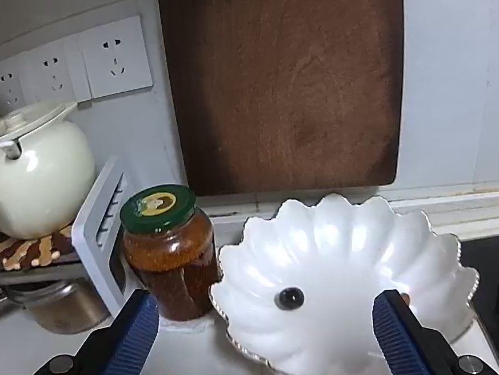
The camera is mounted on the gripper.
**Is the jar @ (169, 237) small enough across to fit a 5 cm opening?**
No

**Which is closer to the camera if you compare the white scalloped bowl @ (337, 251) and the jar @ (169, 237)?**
The jar

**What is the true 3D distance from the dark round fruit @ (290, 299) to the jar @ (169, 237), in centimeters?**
14.8 cm

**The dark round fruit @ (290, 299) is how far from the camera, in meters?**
0.378 m

